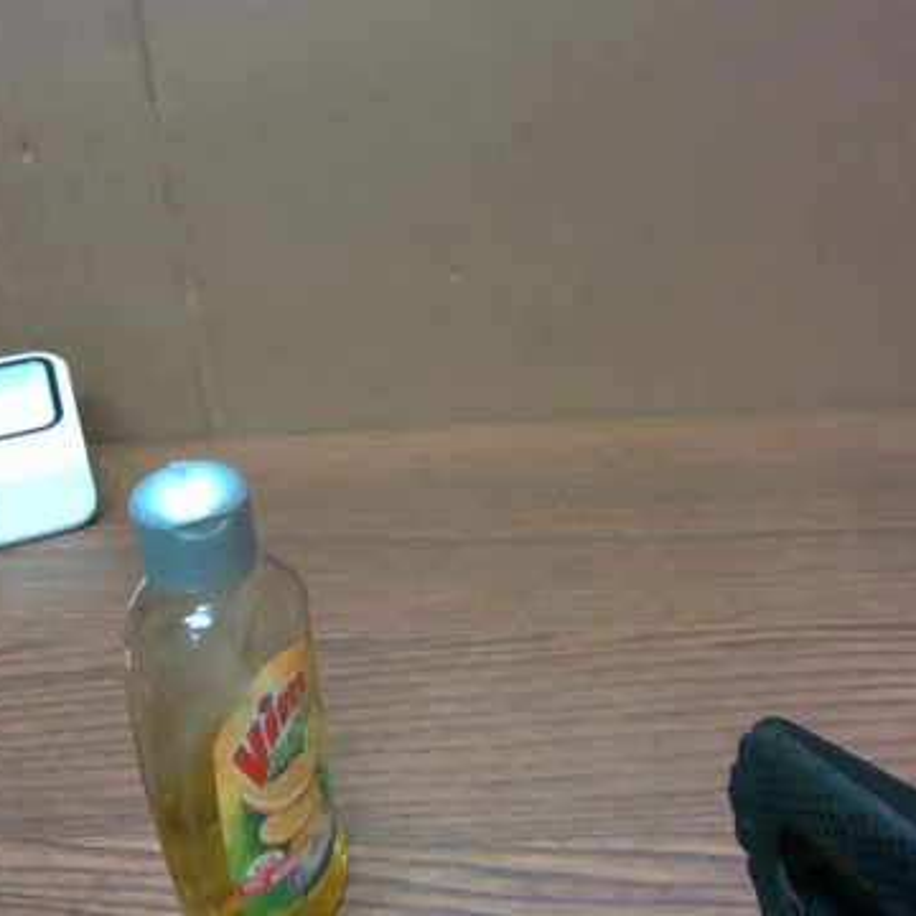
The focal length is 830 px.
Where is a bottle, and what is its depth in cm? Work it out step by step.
Pixel: (222, 683)
Opposite edges: (131, 707), (314, 678)
Size in the image = √((314 - 131)² + (707 - 678)²) = 185 px
Physical size ≈ 5.3 cm
Depth = focal length × physical size / size in the image = 830 × 5.3 / 185 = 23.8 cm
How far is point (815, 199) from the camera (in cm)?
53.6
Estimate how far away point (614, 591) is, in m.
0.425
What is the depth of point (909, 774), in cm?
30.5
